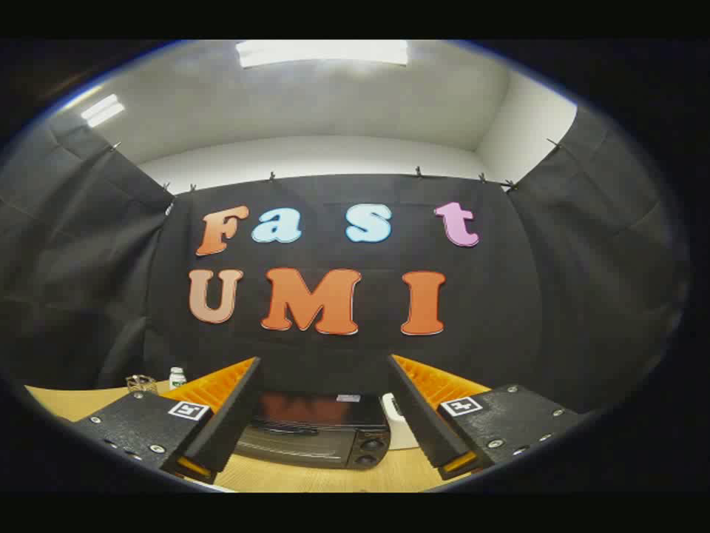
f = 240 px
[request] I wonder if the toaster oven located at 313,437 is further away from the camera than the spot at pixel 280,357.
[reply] Nope.
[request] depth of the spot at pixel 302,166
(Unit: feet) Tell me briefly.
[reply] I'd estimate 6.9 ft.
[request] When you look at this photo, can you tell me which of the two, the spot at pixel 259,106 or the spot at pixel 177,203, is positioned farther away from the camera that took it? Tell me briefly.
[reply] The spot at pixel 259,106, by depth.
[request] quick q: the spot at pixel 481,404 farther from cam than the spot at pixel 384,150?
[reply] Nope.
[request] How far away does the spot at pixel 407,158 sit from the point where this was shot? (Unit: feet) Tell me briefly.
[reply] About 7.5 ft from the camera.
